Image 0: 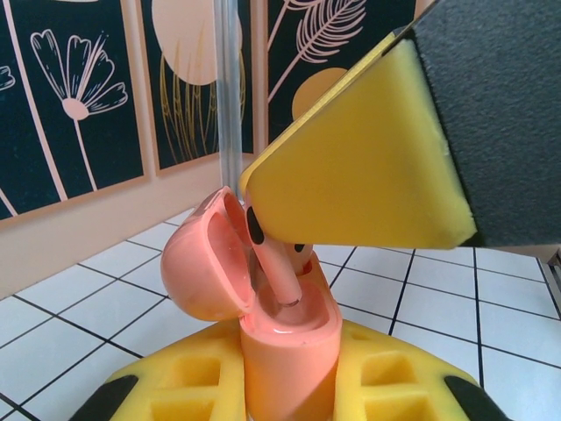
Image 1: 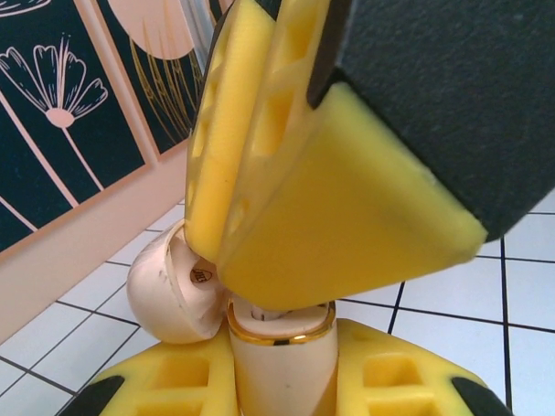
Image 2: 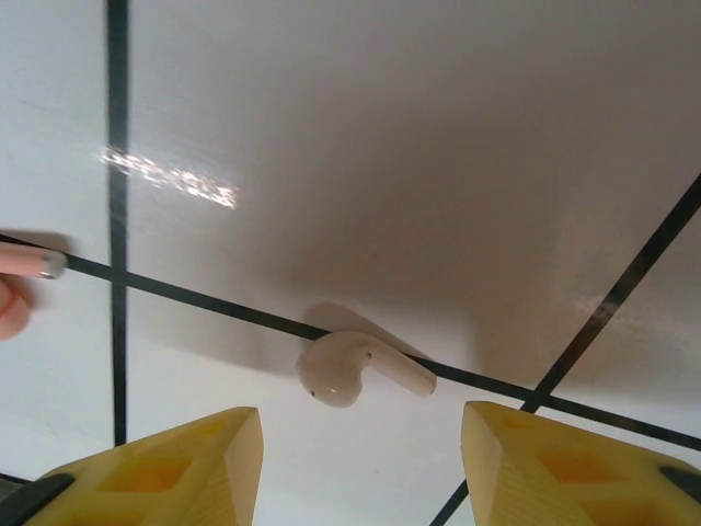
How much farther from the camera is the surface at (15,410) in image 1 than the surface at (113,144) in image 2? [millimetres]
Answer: 313 millimetres
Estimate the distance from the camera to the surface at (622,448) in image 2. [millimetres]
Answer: 68 millimetres
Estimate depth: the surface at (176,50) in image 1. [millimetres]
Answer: 776 millimetres
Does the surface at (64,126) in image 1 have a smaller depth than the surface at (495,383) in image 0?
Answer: no
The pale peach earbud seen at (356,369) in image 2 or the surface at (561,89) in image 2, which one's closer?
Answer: the surface at (561,89) in image 2
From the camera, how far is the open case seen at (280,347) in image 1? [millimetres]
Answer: 61 millimetres
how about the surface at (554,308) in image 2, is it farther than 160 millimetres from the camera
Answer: no
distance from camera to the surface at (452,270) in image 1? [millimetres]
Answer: 414 millimetres
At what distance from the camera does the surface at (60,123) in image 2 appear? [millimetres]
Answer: 78 millimetres
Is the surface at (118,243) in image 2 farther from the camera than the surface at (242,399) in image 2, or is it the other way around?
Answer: the surface at (242,399) in image 2
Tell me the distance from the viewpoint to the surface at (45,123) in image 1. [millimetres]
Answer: 547 millimetres
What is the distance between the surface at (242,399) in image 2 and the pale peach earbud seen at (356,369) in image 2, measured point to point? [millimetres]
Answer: 37 millimetres
